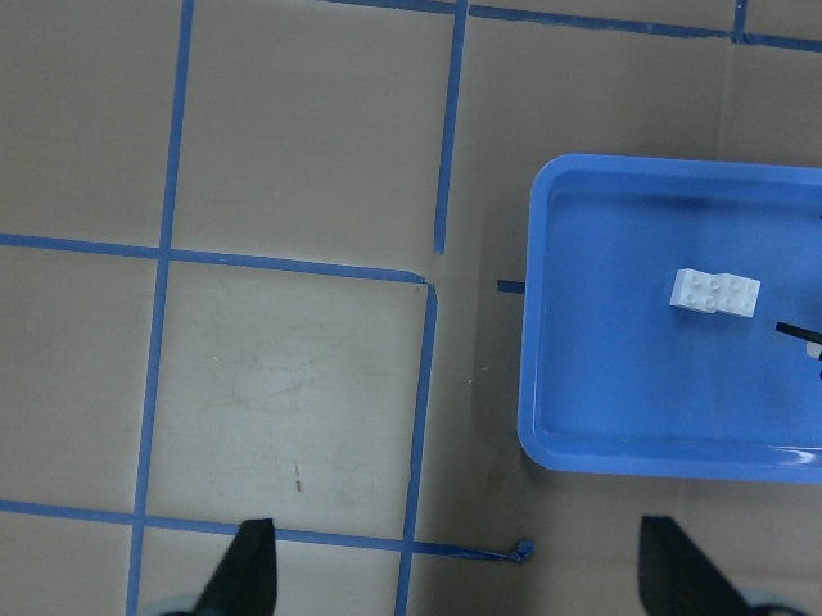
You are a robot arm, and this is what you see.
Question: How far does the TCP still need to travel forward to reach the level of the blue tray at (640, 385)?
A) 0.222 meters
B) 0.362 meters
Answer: B

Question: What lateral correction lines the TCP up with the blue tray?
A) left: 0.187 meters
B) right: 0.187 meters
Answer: B

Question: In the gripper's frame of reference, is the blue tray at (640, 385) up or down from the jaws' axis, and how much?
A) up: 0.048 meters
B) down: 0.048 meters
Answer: B

